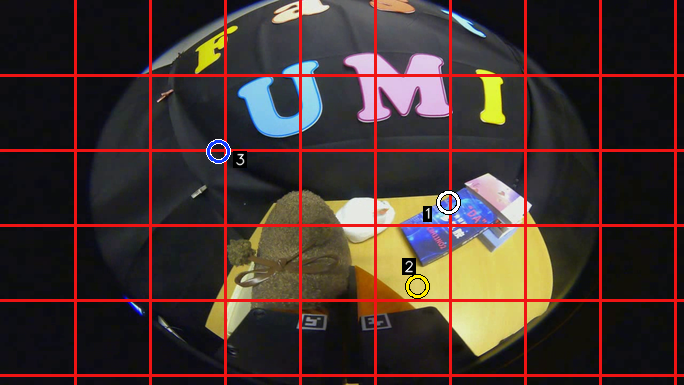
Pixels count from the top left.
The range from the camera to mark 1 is 494 mm.
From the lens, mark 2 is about 378 mm away.
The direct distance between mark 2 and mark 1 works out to 307 mm.
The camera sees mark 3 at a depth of 706 mm.
